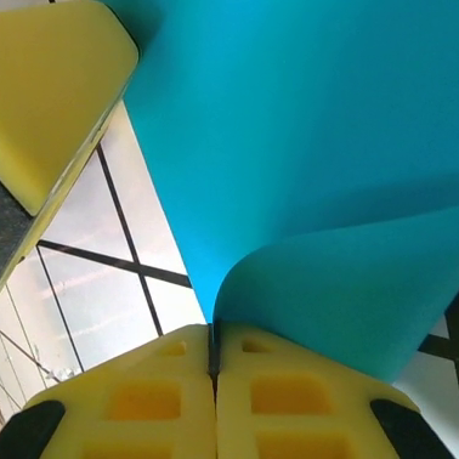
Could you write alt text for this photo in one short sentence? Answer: Yellow gripper fingers meet at the edge of a curled blue sheet above a white surface with dark lines.
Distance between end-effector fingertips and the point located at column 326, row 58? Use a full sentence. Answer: The separation between the fingertips and the point located at column 326, row 58 measures 2 inches.
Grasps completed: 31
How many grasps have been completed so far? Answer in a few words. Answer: 31 grasps
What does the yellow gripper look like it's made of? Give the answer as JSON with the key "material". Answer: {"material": "plastic or rubber"}
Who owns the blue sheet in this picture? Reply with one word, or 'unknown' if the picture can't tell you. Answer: Unknown
